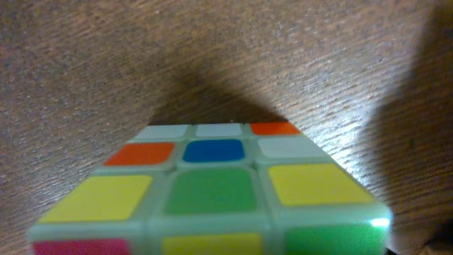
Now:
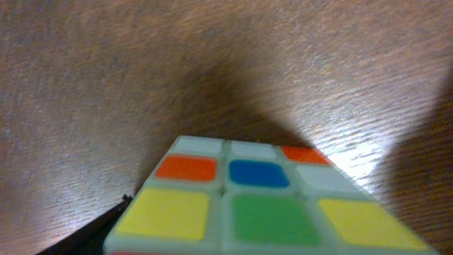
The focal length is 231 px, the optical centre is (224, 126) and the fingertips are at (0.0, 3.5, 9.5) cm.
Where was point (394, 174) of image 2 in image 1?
[378, 141]
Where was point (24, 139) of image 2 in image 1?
out of view
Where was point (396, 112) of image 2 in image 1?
[371, 76]
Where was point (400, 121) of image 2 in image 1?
[377, 85]
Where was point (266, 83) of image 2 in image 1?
[232, 59]
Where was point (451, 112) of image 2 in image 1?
[431, 71]
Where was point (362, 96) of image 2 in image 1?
[334, 63]
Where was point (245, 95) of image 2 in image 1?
[213, 74]
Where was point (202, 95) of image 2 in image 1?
[169, 79]
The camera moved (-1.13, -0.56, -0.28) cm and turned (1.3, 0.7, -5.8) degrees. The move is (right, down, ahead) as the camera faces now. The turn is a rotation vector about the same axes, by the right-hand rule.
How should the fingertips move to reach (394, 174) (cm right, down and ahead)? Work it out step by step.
Same point in image 1: (378, 141)
Lens distortion: small
With the camera's turn undone = (378, 141) rotated by (-1.3, -0.7, 5.8) degrees = (372, 161)
Shift in x = 372 − 394 = -22 px
Pixels from centre = 372 − 224 = 148 px
Depth = (focal length × move right − pixels from centre × move ahead) ÷ shift = (231 × (-1.13) − 148 × (-0.28)) ÷ (-22) = (-261.03 − (-41.44)) ÷ (-22) = -219.59 ÷ (-22) = 10.0 cm
Right of the camera = (x − centre x) × depth ÷ focal length = (394 − 224) × 10.0 ÷ 231 = 7.4 cm
Down from the camera = (y − centre y) × depth ÷ focal length = (174 − 126) × 10.0 ÷ 231 = 2.1 cm
Offset = (right, down, depth) − fingertips = (7.4, 2.1, 10.0) − (0.0, 3.5, 9.5) = (7.4, -1.4, 0.5) cm
Between the fingers? no
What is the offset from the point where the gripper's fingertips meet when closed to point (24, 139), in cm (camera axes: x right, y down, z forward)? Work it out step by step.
Same point in image 1: out of view, so can't triangulate
Depth by eye ≈ 9.0 cm
Right of the camera ≈ -8.0 cm
Down from the camera ≈ 0.5 cm
Offset = (right, down, depth) − fingertips = (-8.0, 0.5, 9.0) − (0.0, 3.5, 9.5) = (-8.0, -3.0, -0.5) cm
Between the fingers? no
